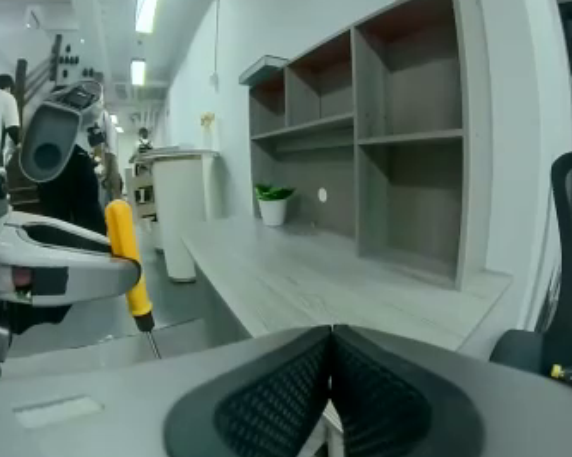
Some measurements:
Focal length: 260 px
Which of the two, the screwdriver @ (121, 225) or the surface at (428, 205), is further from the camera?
the surface at (428, 205)
